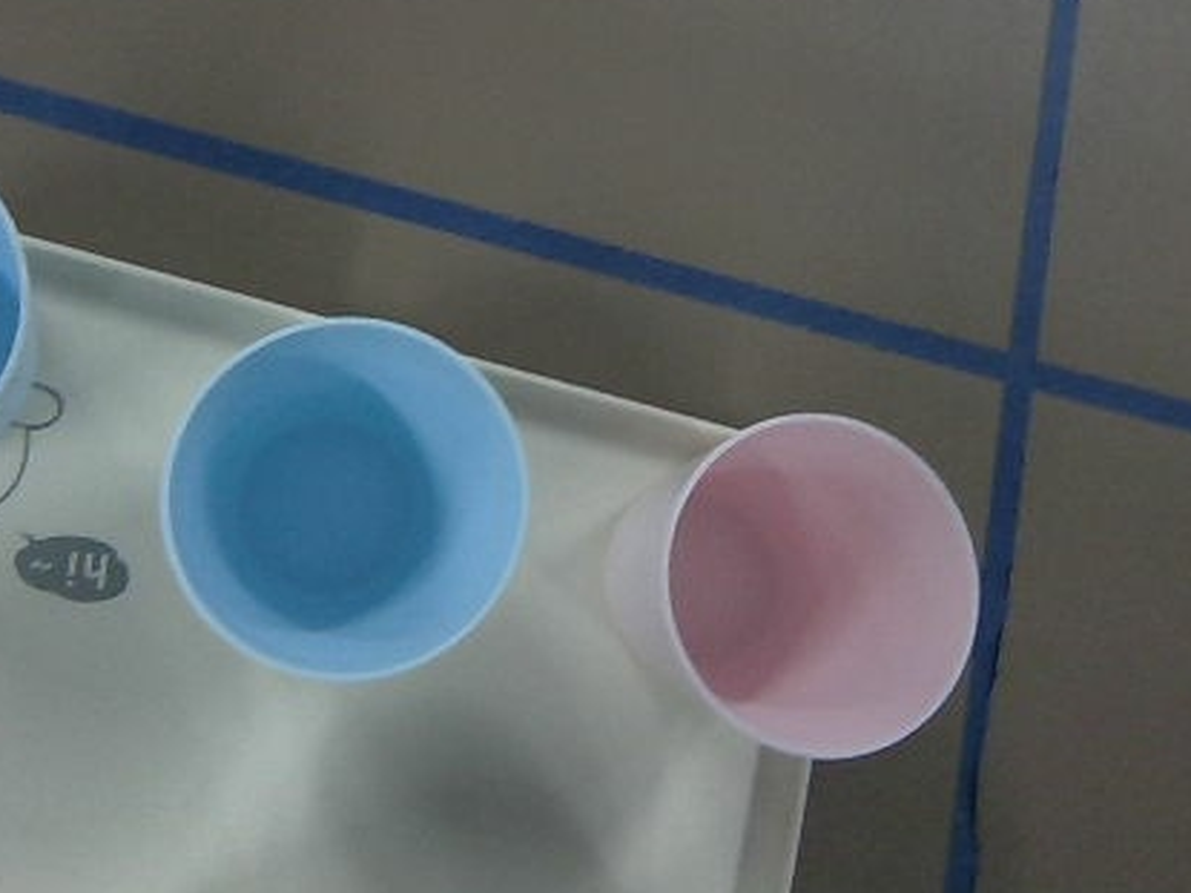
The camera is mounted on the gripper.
<question>If a cursor that belongs on the pale IKEA cup @ (796, 575) sat on the blue cup @ (342, 489) instead, which way would it be off, right or left?</question>
<answer>left</answer>
<question>If a divider were set up midway between the pale IKEA cup @ (796, 575) and the blue cup @ (342, 489), which compartment would the pale IKEA cup @ (796, 575) end up in, from the camera's view: right or left?</question>
<answer>right</answer>
